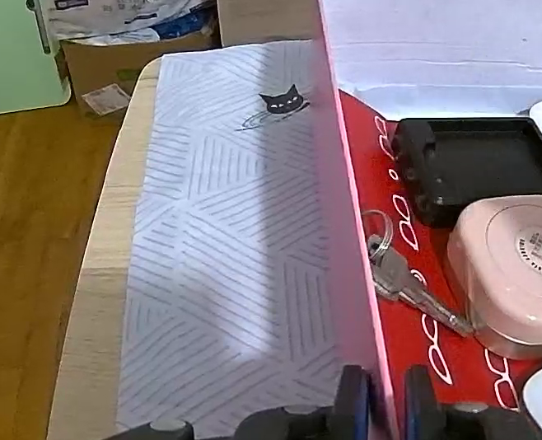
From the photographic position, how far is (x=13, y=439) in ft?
3.23

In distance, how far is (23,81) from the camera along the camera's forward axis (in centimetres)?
148.7

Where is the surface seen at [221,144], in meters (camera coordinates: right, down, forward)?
(-0.029, -0.043, 0.353)

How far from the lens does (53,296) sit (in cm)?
117.4

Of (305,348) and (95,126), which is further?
(95,126)

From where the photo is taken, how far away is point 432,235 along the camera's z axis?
29.3 cm

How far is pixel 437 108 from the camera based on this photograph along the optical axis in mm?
348

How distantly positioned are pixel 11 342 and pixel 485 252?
3.525ft

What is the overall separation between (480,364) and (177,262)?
15.0cm

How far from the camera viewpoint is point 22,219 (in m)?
1.31

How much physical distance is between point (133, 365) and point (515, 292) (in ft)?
0.55

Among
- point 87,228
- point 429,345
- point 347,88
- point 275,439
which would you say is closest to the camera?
point 275,439

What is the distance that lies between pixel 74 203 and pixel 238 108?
1040 millimetres

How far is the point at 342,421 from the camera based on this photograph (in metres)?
0.10

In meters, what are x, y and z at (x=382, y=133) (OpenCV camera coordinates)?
(0.062, -0.048, 0.339)

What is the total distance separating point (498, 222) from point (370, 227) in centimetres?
6.0

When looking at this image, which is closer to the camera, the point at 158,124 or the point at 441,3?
the point at 441,3

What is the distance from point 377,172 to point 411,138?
1.00 inches

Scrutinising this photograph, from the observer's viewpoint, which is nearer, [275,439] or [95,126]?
[275,439]

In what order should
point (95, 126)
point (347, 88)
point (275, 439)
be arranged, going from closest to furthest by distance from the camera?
point (275, 439) < point (347, 88) < point (95, 126)

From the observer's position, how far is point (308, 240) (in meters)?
0.30

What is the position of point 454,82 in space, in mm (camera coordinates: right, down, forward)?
(103, -80, 338)

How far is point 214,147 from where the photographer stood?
0.35m
